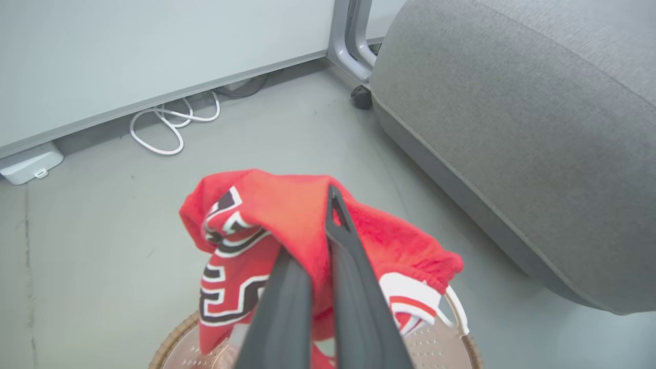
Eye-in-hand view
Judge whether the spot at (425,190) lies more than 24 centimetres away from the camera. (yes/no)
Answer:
yes
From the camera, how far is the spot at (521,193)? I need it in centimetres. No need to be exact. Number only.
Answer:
35
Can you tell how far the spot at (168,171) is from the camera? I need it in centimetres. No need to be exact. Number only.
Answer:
49
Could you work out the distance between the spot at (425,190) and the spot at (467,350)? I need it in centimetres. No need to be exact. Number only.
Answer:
34
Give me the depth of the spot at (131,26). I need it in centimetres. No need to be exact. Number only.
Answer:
39
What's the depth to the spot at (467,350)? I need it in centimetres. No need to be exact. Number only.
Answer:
25
